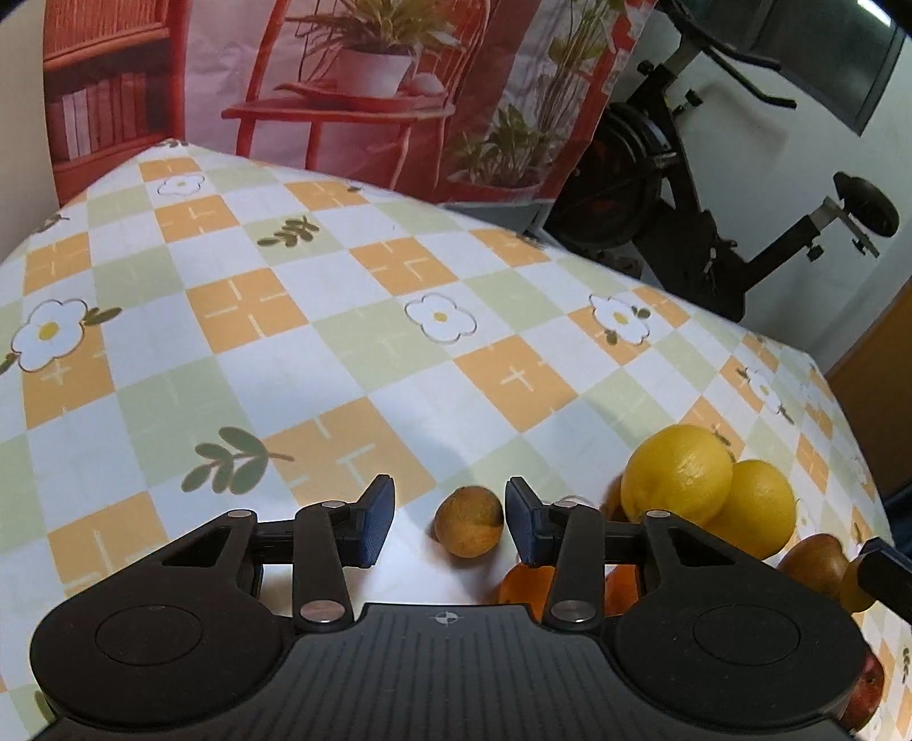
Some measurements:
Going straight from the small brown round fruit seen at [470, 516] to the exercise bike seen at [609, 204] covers 126 cm.
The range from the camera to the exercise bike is 115 cm.
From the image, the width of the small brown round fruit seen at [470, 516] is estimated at 3 cm.
